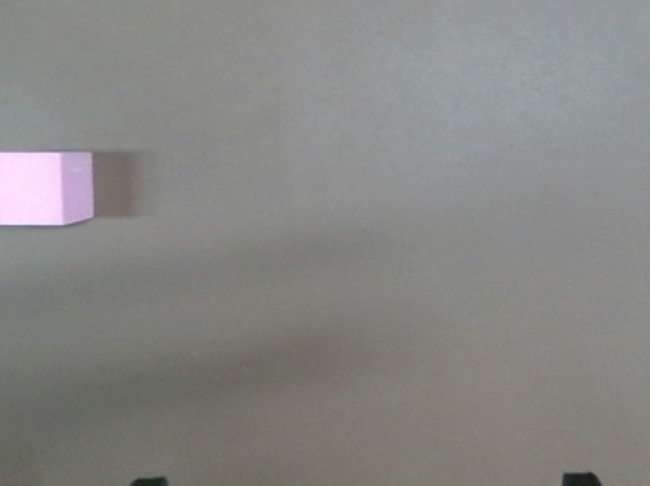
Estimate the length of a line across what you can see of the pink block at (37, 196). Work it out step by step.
True size ≈ 5.8 cm
Endpoints: (37, 153), (37, 225)
Size in pixels = 225 - 153 = 72 px
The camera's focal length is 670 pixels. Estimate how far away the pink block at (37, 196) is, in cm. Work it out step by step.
Distance from the camera = focal length · true size / size in pixels = 670 · 5.8 / 72 = 54.0 cm
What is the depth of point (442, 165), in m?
0.596
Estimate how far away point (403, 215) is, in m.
0.601
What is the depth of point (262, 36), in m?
0.577
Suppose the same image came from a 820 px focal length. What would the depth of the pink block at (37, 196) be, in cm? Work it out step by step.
Distance from the camera = focal length · true size / size in pixels = 820 · 5.8 / 72 = 66.1 cm
